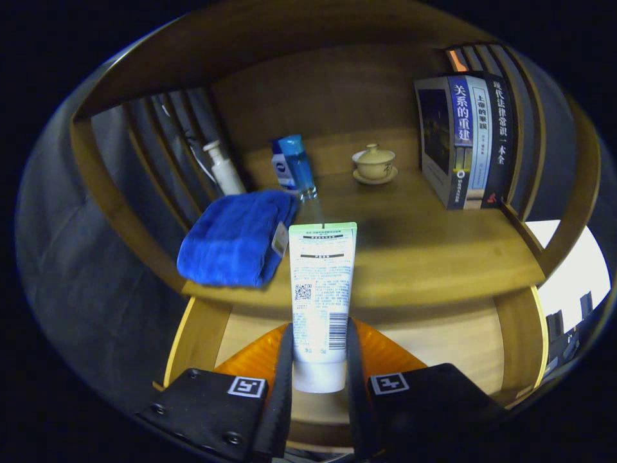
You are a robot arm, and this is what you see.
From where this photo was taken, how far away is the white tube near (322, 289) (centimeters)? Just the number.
11.8
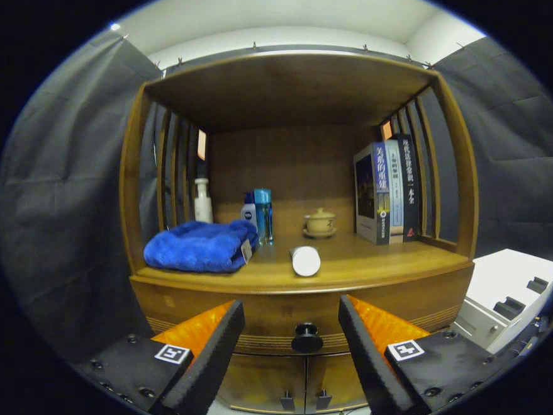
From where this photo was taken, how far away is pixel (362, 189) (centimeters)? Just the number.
49.9
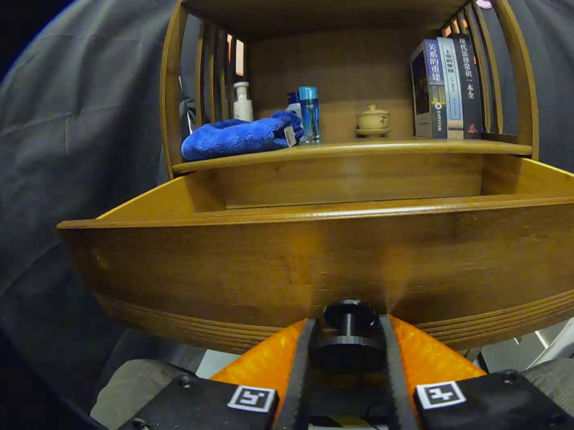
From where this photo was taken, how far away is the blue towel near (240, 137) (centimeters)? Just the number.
37.2
